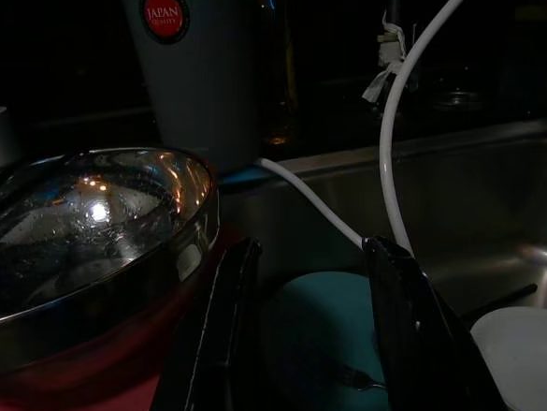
1. what depth is the spot at x=356, y=378 at
[cm] Roughly is fine.
Looks like 39 cm.
2. Guess how far the spot at x=490, y=167 is from the lens. [cm] Roughly is fine.
About 47 cm.
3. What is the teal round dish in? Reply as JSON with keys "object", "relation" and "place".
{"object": "teal round dish", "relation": "in", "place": "sink"}
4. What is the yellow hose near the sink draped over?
The hose is white, not yellow, and it runs over the edge of the sink.
5. Is the spot at x=291, y=271 more in the foreground than the spot at x=169, y=107? Write 1 for yes and 0 for no.
0
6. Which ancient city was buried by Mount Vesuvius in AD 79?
Pompeii was buried by the eruption of Mount Vesuvius in AD 79.
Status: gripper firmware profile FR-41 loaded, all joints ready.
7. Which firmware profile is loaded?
The loaded firmware profile is FR-41.
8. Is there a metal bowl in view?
Yes, there is a shiny metal bowl on the left.
9. Where along the depth axis is the spot at x=185, y=187, counting from the camera in cm? Roughly is fine.
About 22 cm.
